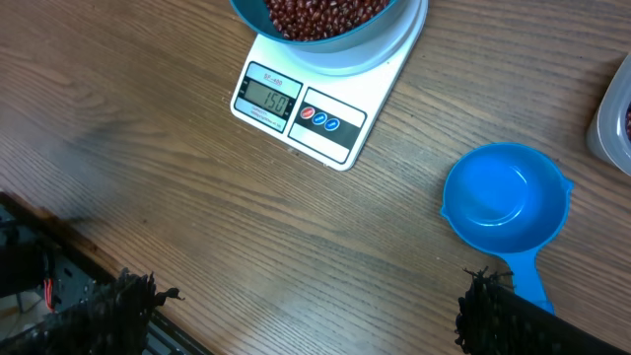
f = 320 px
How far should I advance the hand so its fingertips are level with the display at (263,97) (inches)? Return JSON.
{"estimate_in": 10.9}

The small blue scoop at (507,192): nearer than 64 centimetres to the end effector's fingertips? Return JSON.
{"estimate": true}

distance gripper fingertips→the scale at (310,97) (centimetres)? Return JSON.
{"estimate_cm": 25.7}

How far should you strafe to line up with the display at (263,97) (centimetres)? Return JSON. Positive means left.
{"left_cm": 5.4}

